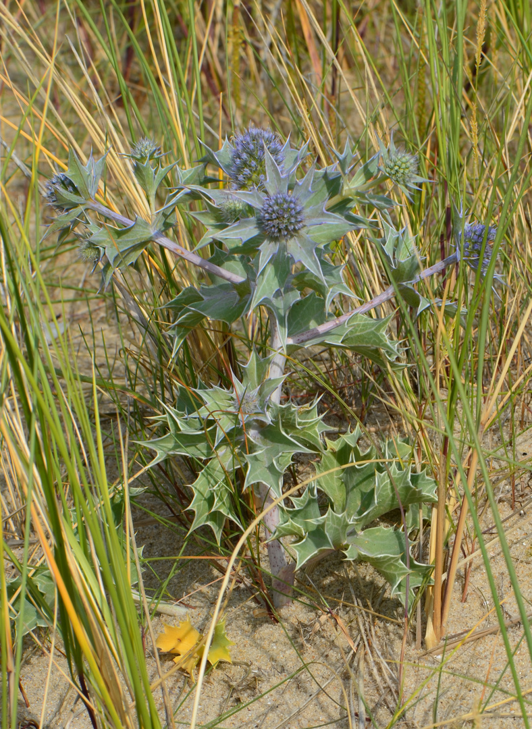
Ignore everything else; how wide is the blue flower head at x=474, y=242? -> 1.2 in
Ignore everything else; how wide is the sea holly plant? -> 12.6 in
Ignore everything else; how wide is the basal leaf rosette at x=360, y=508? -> 4.3 in
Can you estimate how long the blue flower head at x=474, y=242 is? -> Roughly 2.3 in.
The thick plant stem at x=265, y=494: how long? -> I'd say 7.9 in.
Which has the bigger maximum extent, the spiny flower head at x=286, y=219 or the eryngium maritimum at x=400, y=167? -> The spiny flower head.
